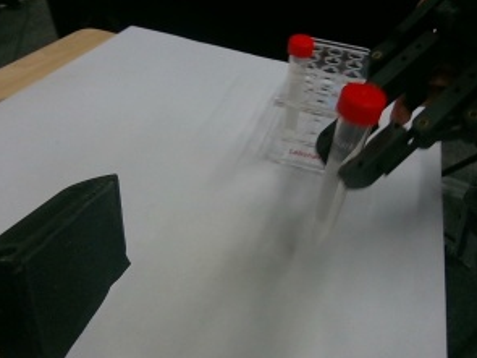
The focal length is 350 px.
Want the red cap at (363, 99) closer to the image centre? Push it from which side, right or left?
right

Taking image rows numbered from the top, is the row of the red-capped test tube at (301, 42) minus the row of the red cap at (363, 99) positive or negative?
negative

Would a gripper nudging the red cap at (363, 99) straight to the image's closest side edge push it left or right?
right

